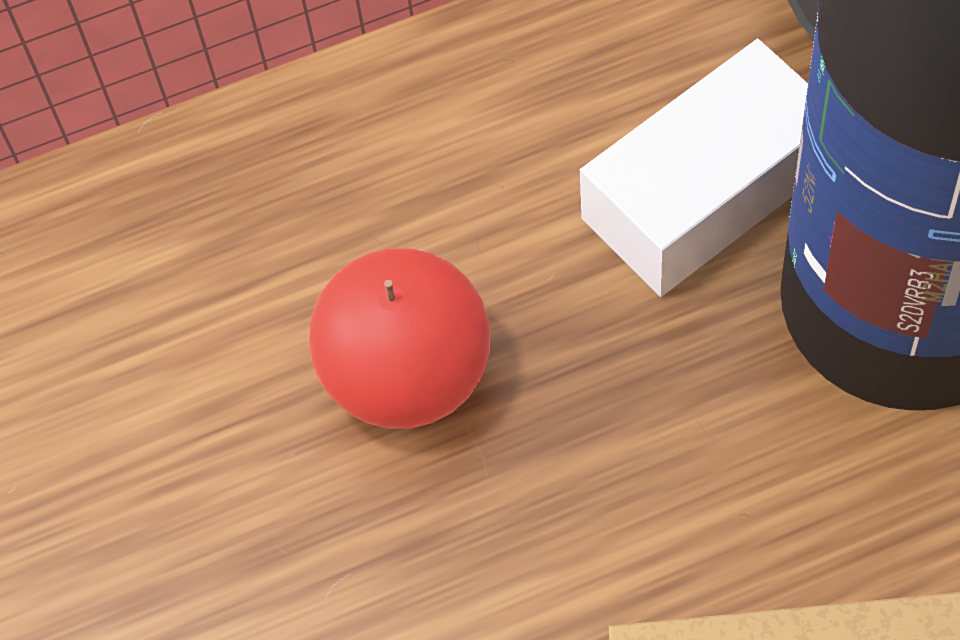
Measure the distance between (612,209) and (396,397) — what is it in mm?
103

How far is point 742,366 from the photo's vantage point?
700 mm

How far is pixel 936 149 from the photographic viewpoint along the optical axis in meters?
0.550

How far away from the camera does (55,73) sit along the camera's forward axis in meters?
1.193

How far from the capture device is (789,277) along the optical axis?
2.242ft

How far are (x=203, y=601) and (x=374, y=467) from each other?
0.072 meters

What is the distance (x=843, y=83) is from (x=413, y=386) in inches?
6.95

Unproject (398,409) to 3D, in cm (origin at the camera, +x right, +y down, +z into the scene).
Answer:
(-2.6, 2.9, 66.3)

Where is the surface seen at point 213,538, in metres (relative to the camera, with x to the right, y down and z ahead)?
(-0.088, 0.072, 0.683)

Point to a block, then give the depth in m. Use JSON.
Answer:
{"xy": [699, 169], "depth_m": 0.697}

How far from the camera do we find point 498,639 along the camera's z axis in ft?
2.167

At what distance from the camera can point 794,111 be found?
706 millimetres

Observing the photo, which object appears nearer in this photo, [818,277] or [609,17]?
[818,277]

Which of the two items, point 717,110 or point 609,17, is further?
point 609,17

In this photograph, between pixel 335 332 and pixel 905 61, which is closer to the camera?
pixel 905 61

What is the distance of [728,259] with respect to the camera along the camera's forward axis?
2.360 ft

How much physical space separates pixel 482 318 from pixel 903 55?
194 mm

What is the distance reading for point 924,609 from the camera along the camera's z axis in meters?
0.632
